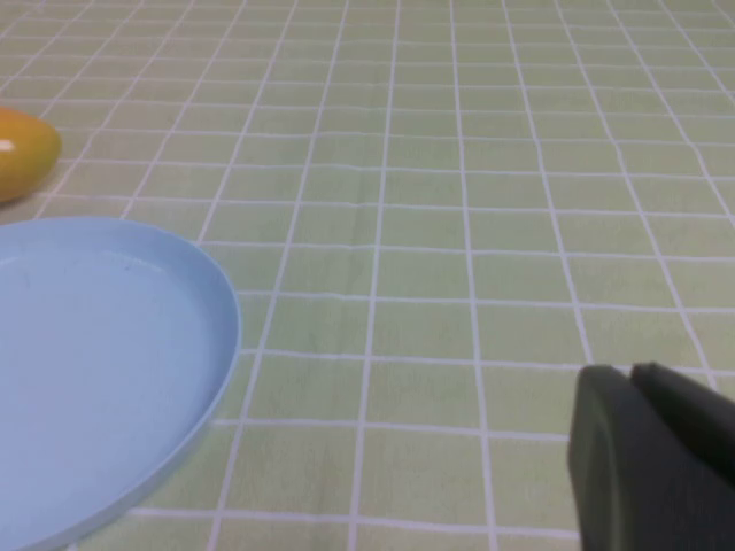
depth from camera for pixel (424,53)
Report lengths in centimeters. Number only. 59
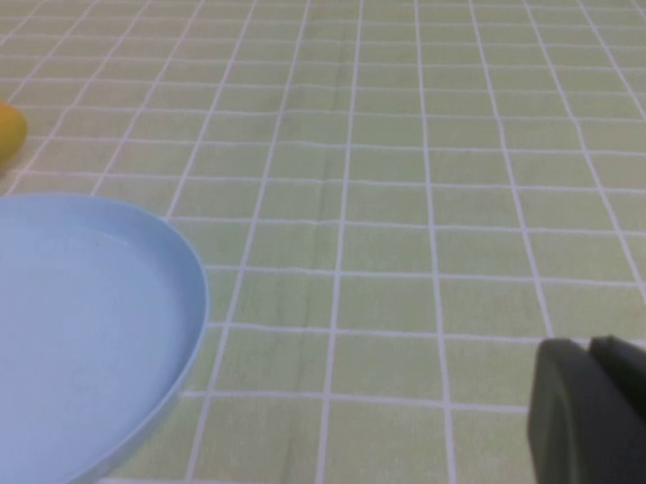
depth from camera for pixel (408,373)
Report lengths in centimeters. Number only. 29
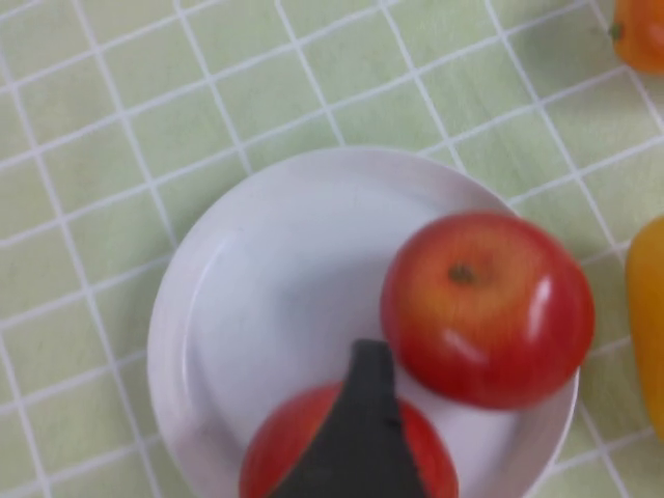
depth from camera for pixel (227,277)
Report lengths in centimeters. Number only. 31
